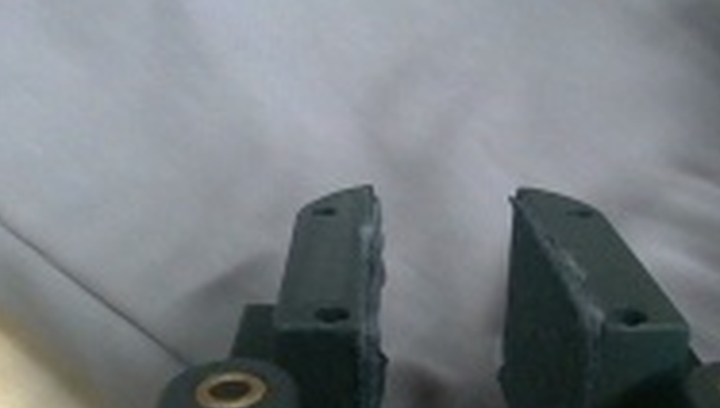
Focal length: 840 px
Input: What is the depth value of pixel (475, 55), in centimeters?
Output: Approximately 17.9 cm.
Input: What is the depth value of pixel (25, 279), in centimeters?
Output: Approximately 13.1 cm.
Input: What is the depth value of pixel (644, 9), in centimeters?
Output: Approximately 19.3 cm.
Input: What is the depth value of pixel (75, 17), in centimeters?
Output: Approximately 16.3 cm.
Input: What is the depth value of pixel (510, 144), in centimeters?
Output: Approximately 16.6 cm.
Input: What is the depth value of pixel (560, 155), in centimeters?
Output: Approximately 16.4 cm.
